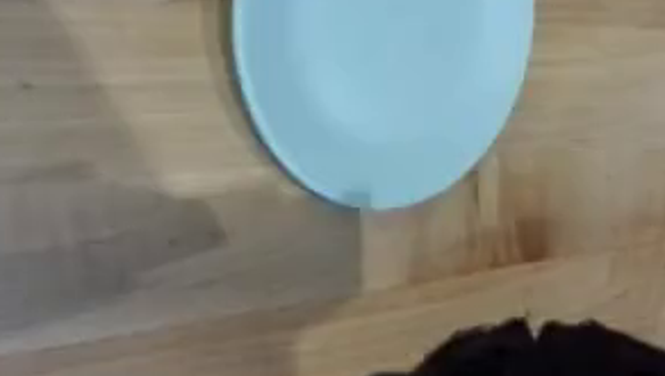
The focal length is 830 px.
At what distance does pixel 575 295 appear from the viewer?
13.73 inches

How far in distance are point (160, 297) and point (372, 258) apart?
76 millimetres

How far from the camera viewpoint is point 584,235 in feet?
1.129

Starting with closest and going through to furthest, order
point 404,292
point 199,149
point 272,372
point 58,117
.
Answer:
point 58,117 < point 199,149 < point 272,372 < point 404,292

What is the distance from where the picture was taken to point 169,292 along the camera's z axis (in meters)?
0.240

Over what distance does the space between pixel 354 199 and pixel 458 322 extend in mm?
80

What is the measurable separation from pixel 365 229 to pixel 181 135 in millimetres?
74

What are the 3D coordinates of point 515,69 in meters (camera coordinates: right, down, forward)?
(0.063, -0.040, 0.291)

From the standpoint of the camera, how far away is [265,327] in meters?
0.261

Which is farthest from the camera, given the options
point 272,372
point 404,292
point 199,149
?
point 404,292

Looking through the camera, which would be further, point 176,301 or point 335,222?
point 335,222

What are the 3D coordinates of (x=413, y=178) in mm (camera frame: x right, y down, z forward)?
(27, -3, 275)

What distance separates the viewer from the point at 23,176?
0.212 m

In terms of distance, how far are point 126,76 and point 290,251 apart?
0.075 m

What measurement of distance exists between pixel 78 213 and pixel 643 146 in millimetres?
242

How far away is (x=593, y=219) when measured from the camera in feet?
1.132

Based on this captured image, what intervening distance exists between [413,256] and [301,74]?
3.23 inches

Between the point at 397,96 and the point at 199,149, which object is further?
the point at 397,96

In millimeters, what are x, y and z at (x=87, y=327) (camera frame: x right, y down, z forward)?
(-68, 39, 228)

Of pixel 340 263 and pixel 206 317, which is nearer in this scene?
pixel 206 317

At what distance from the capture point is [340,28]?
25.2cm

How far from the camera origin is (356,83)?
25.9cm

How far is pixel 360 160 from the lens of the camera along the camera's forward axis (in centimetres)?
26.3
